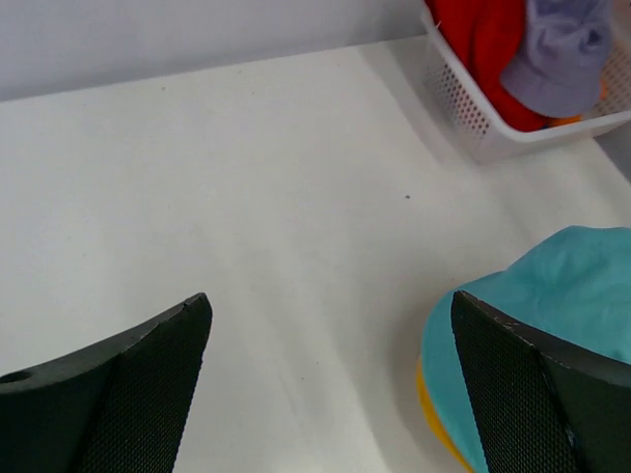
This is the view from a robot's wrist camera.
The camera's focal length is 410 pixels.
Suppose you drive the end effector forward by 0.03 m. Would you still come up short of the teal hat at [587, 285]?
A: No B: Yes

B: Yes

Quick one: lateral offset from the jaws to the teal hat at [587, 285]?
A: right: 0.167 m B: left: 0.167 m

A: right: 0.167 m

